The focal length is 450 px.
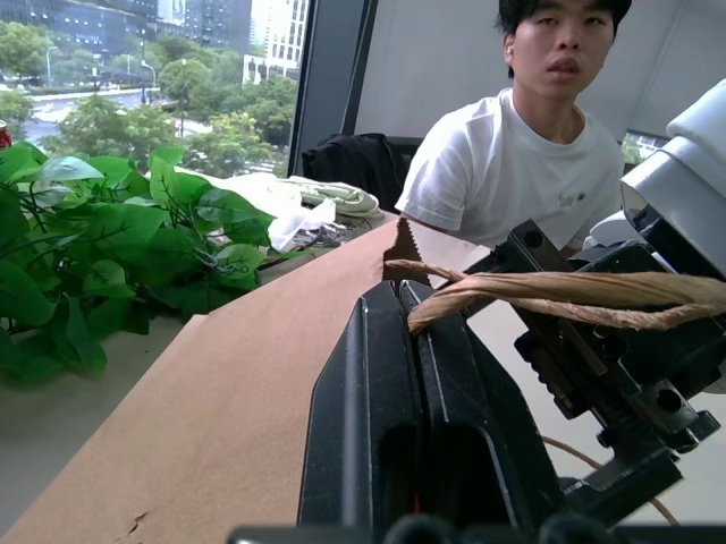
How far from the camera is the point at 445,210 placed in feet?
2.872

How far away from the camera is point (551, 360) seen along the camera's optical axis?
0.137 m

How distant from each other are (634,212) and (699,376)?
0.049 m

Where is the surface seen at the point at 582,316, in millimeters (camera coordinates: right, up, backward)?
(37, -7, -75)

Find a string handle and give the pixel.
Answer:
(543, 294)

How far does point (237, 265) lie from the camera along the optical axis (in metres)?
0.405

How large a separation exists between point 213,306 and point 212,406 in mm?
248

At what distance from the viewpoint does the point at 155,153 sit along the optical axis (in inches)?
18.50

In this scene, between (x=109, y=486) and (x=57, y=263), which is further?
(x=57, y=263)

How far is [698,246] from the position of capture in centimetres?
10.7

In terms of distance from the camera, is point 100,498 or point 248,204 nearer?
point 100,498

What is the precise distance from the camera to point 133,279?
0.363 meters

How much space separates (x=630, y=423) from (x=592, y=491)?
0.021m

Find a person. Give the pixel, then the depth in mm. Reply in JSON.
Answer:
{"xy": [512, 159], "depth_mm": 847}

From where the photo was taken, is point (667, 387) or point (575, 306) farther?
point (667, 387)

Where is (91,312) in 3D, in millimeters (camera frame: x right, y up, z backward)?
(-197, -27, -322)

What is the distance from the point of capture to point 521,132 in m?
0.840

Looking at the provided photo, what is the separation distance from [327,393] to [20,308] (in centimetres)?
29.6

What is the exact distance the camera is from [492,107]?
853mm
